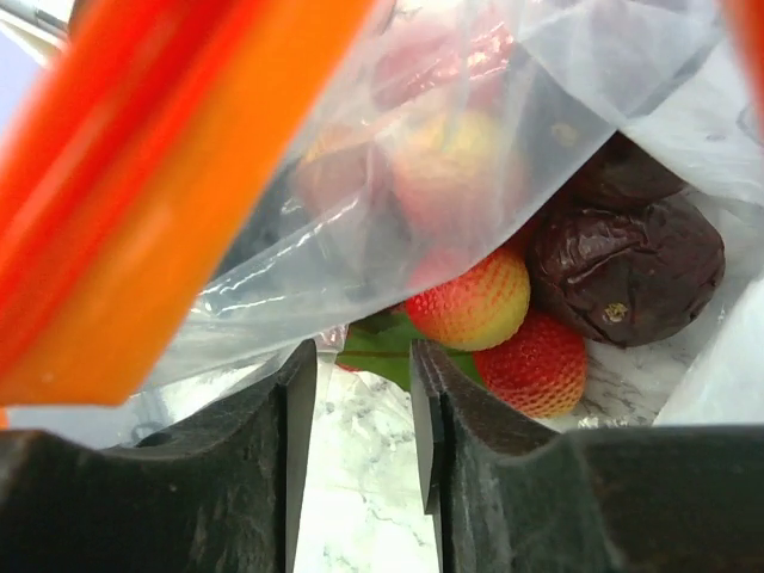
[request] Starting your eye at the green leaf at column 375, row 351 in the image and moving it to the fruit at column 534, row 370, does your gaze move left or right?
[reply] Right
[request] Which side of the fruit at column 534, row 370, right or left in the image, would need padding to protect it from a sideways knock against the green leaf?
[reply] Left
